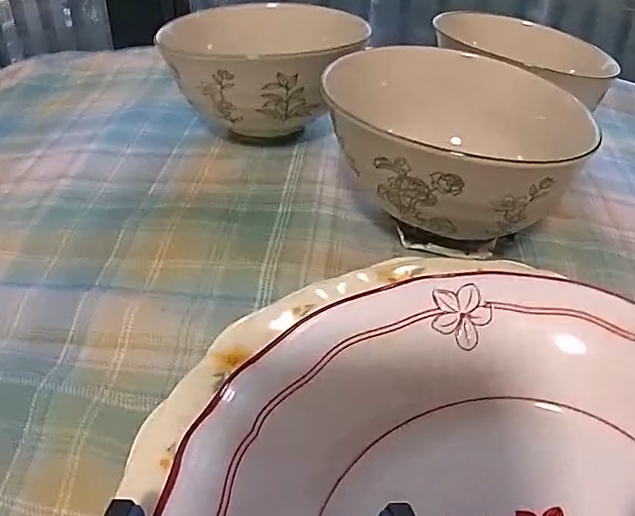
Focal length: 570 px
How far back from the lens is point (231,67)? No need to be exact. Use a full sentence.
From the lens, point (231,67) is about 28 cm away.
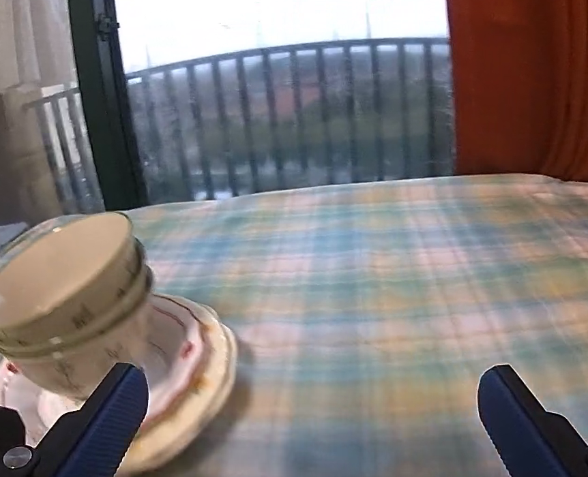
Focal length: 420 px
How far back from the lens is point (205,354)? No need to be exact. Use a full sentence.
From the lens, point (205,354) is about 27 cm away.
